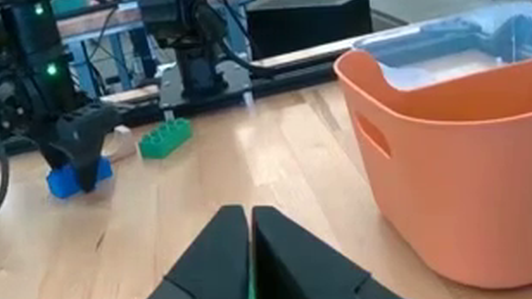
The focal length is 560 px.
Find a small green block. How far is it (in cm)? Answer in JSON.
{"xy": [166, 137], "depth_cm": 64.1}
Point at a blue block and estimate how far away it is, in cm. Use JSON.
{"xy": [63, 187], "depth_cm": 57.9}
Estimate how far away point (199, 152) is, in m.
0.617
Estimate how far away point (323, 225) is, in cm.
42.7
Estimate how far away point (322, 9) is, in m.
2.481
